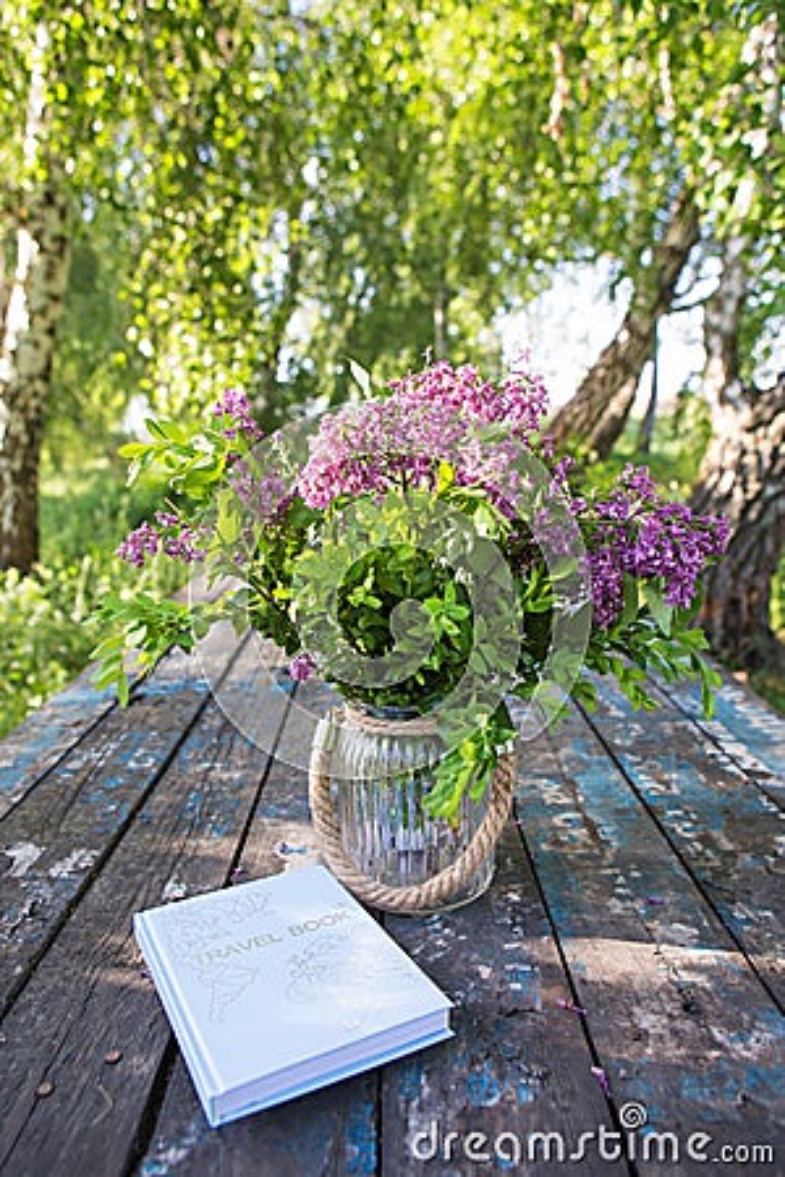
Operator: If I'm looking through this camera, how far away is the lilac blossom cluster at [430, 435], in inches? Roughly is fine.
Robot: Roughly 41 inches from the viewpoint.
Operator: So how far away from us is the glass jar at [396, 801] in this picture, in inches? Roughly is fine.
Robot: Around 44 inches.
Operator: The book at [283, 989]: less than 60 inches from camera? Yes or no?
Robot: Yes
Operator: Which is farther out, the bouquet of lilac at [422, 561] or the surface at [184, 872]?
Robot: The surface at [184, 872] is deeper.
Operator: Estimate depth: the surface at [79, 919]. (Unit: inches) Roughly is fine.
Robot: It's roughly 44 inches from the lens.
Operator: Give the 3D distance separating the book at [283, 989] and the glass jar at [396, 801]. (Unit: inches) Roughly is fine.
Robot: Looks like 7 inches.
